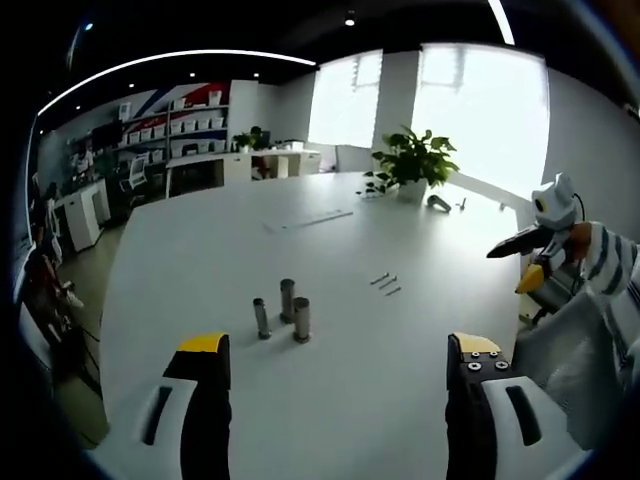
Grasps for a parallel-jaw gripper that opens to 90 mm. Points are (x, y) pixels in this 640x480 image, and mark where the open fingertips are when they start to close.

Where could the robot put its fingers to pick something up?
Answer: [[285, 320], [317, 321]]

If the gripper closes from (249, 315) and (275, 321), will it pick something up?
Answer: Yes

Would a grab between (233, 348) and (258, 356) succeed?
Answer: No

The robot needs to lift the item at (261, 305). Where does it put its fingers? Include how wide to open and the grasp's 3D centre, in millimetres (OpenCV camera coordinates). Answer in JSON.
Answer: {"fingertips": [[250, 316], [273, 322]], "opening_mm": 31, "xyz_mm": [-91, 91, 238]}

